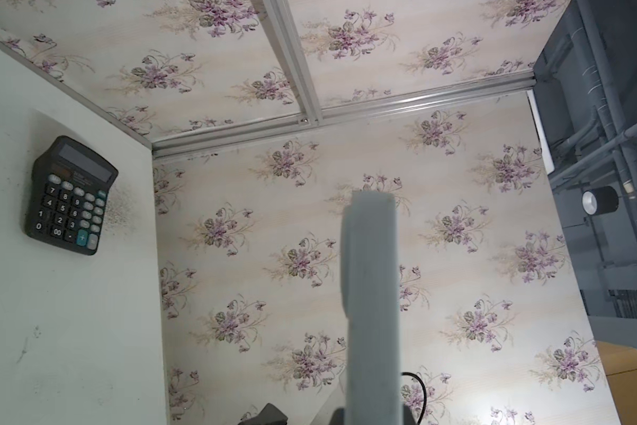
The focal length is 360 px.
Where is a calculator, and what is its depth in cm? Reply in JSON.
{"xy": [73, 175], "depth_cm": 54.3}
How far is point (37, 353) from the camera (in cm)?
46.6
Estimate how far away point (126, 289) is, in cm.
65.5
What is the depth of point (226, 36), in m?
0.631
